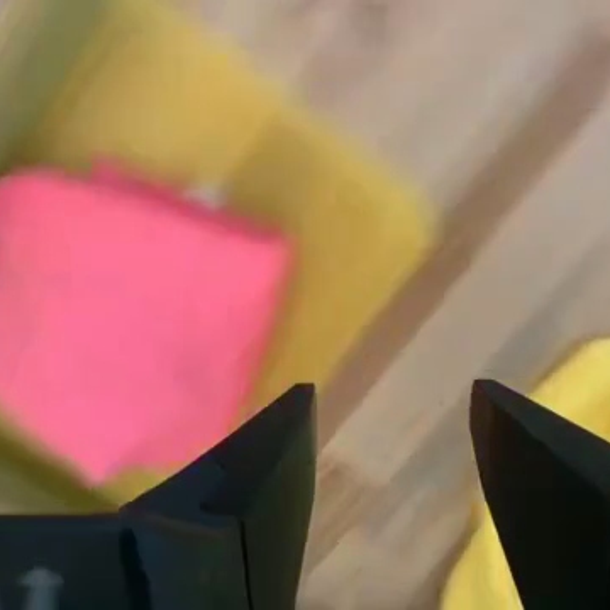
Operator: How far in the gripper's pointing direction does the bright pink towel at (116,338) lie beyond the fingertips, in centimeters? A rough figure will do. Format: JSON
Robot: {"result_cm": 15}
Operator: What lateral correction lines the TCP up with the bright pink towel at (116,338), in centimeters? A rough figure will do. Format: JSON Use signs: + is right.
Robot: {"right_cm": -12}
